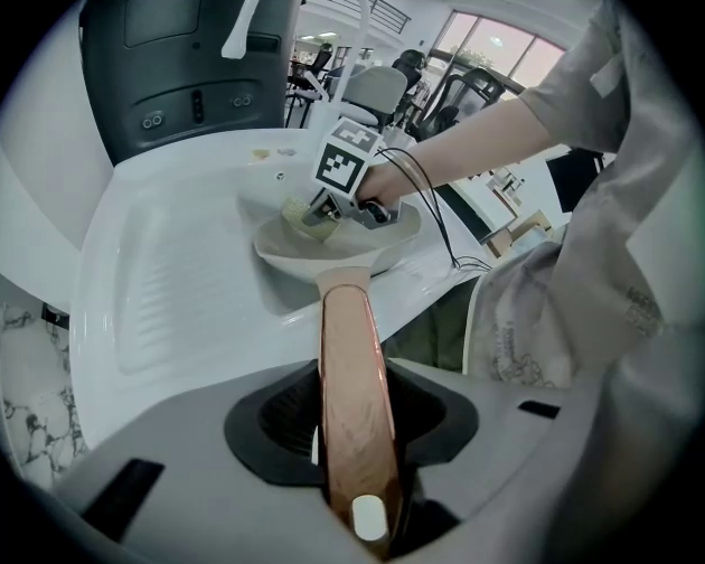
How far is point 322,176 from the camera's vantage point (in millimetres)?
195

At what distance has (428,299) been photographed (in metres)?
0.228

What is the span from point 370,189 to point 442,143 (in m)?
0.115

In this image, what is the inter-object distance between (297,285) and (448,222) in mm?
351

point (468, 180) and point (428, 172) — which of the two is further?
point (468, 180)

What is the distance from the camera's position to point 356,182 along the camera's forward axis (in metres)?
0.195

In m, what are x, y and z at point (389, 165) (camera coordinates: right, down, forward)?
(0.051, -0.159, 0.201)

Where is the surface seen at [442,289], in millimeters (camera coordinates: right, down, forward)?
(140, 11, 246)

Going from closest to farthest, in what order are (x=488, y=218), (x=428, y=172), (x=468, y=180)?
(x=428, y=172) → (x=488, y=218) → (x=468, y=180)

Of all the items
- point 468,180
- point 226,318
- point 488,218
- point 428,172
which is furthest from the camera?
point 468,180

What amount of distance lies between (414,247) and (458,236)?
0.144 metres

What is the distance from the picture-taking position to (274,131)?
0.912 ft

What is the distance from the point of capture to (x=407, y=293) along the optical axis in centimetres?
22.3

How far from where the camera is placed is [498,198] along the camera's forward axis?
88.5cm

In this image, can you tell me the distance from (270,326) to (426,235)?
311 mm

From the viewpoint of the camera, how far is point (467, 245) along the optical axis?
0.329 meters

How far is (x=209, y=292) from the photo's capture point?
6.59 inches

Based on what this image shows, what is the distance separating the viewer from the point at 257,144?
0.875 feet

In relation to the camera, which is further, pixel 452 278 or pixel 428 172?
pixel 452 278

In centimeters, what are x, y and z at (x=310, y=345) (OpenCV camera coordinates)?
(-4.3, 6.6, 16.7)

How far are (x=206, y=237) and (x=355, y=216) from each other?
0.234m

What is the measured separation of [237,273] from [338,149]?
197mm

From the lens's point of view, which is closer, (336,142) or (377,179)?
(336,142)
